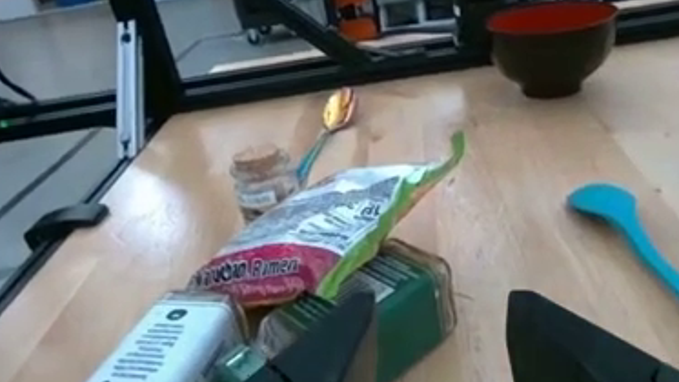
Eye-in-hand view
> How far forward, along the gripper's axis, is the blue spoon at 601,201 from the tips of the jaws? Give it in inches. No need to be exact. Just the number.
9
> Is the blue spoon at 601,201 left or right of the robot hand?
right
